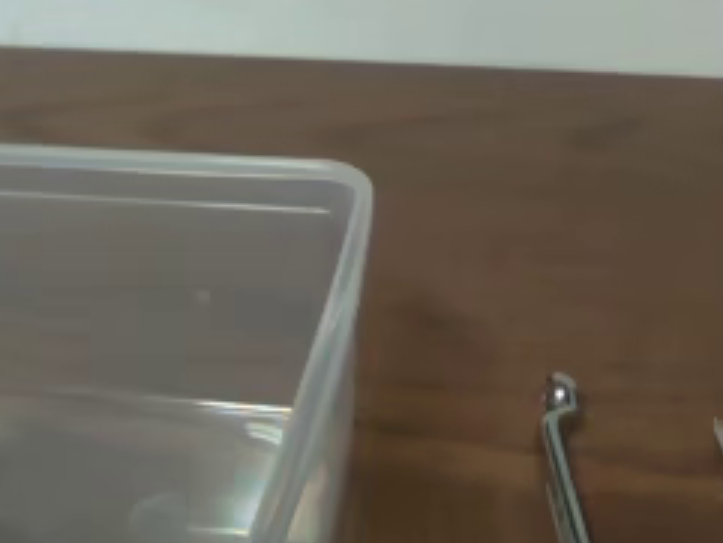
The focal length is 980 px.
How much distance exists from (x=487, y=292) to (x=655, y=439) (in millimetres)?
103

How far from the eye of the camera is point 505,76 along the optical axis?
60.0cm

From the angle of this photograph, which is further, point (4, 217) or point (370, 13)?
point (370, 13)

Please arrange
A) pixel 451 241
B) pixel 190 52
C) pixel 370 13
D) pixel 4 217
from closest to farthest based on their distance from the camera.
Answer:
pixel 4 217
pixel 451 241
pixel 370 13
pixel 190 52

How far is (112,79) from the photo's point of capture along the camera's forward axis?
61.5cm

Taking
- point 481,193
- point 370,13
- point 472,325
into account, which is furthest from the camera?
point 370,13

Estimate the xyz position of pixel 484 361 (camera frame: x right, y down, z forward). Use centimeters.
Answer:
(4.9, 3.5, 38.2)

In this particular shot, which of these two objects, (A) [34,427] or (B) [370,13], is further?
(B) [370,13]

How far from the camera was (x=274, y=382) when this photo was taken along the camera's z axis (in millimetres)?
360

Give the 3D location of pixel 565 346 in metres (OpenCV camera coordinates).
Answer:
(0.082, 0.029, 0.388)

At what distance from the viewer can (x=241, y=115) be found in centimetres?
56.8

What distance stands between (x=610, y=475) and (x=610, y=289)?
0.108m

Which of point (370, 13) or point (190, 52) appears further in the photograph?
point (190, 52)

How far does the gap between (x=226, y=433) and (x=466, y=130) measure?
0.832ft

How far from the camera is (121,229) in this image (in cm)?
33.2

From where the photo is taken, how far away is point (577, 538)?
12.09 inches

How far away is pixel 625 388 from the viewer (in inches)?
14.35

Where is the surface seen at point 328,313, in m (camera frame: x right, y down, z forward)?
(-0.008, 0.010, 0.249)

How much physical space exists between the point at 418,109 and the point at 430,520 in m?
0.301

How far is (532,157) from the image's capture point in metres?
0.515

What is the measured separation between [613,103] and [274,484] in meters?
0.413

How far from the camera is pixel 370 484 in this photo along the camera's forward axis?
33.4 centimetres

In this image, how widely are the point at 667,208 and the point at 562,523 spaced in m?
0.207
